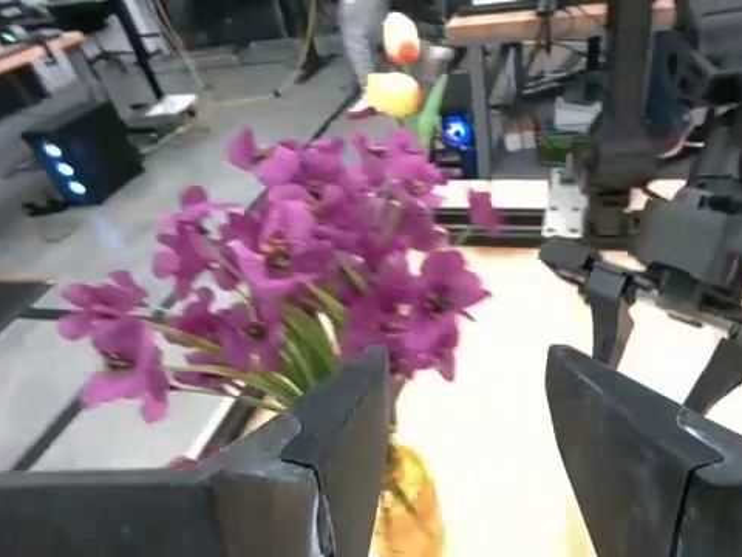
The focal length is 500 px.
### Distance and direction, both horizontal and vertical, from the gripper's aim to the amber vase at <408, 531>? Answer in cm. Answer in JSON. Use signs: + is right and up.
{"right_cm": -2.1, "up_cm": -24.4}

### Give me the range from the camera to the amber vase at <408, 531>. Answer in cm. Answer in JSON.
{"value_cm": 37.0}

